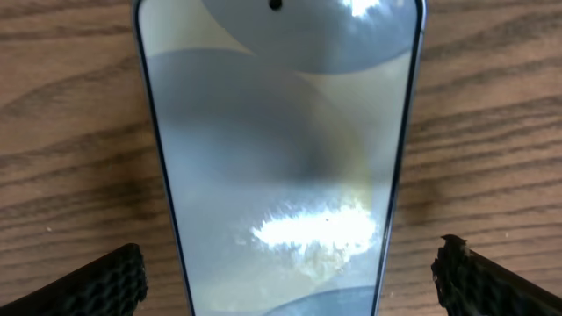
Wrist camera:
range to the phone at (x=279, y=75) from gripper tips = 2.3 inches
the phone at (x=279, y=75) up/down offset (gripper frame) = up by 2.3 inches
